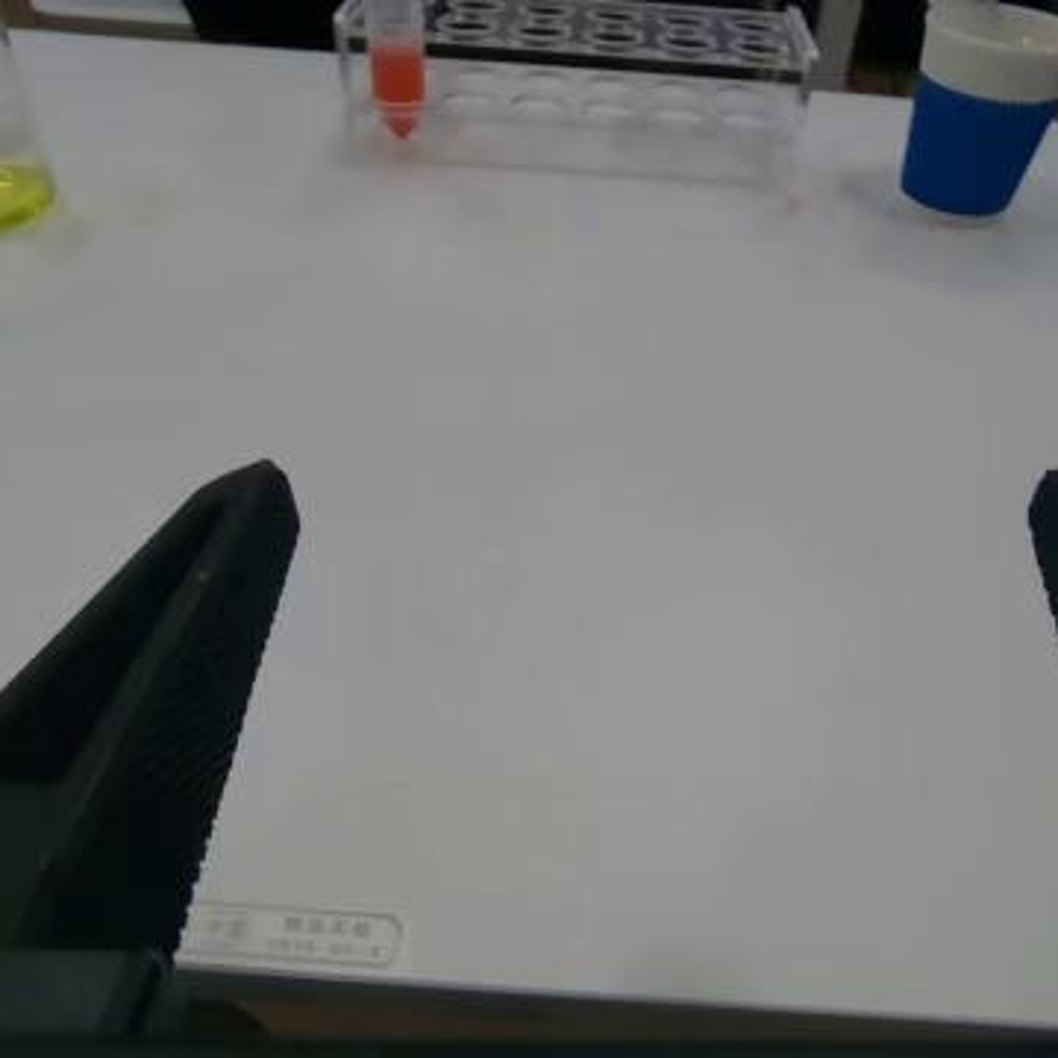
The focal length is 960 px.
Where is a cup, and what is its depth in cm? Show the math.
Pixel: (1000, 60)
Edges: (916, 103), (1047, 124)
Size in pixels = sqrt((1047 - 916)^2 + (124 - 103)^2) = 133 px
Physical size: about 6.2 cm
Depth = focal length * physical size / size in pixels = 960 * 6.2 / 133 = 44.8 cm
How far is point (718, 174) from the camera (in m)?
0.522
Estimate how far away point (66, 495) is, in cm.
31.4
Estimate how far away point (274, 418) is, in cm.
35.0
